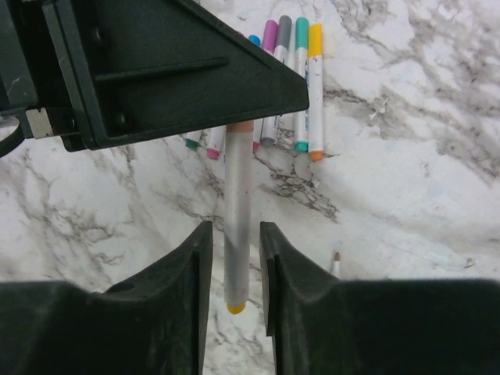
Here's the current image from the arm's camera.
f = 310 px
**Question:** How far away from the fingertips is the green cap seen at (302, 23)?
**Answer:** 21.6 cm

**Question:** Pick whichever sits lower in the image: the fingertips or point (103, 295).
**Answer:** point (103, 295)

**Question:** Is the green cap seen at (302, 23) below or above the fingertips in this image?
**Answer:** above

